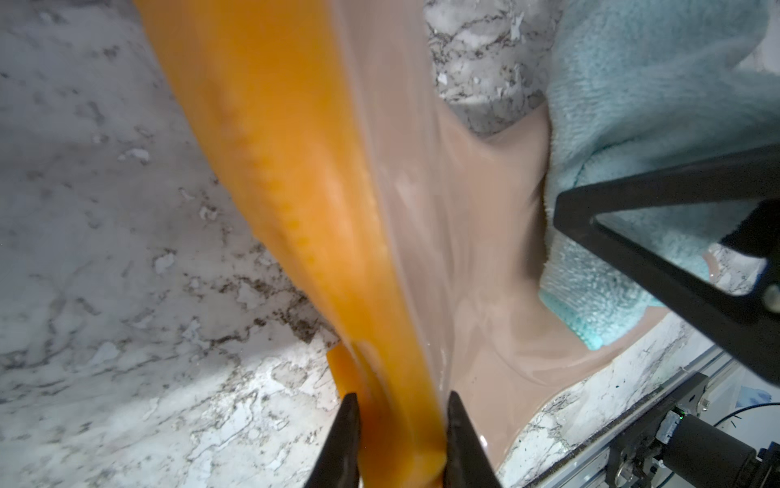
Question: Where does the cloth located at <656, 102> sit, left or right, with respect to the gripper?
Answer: Right.

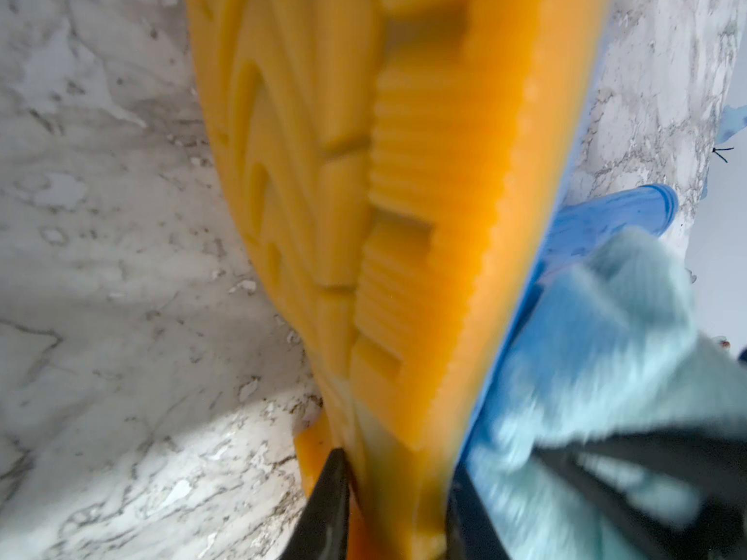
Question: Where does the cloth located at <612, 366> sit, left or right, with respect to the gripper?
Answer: Right.

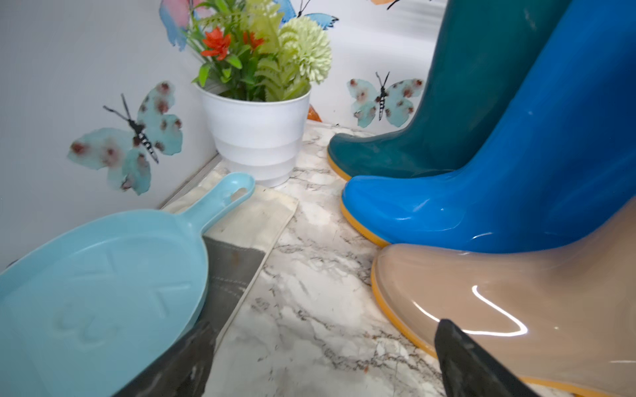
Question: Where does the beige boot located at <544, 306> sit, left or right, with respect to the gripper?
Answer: Right.

